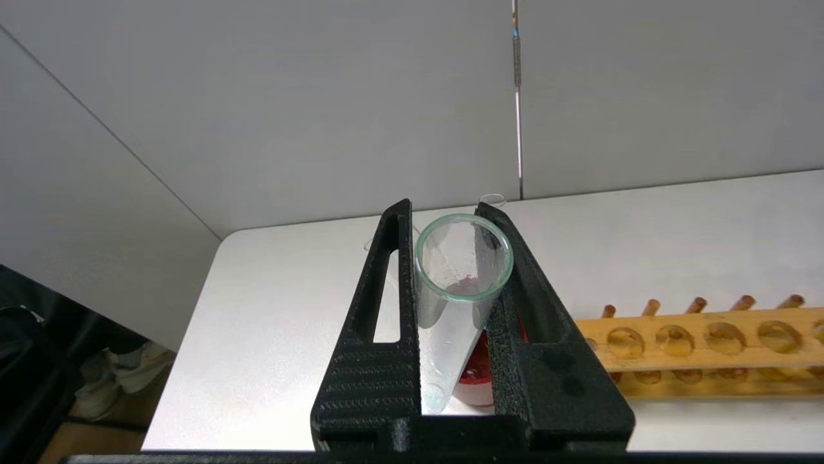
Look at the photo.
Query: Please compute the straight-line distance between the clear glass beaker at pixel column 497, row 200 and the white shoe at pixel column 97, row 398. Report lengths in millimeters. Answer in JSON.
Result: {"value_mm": 1406}
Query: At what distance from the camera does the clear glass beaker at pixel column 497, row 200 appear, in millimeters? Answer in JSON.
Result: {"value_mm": 477}
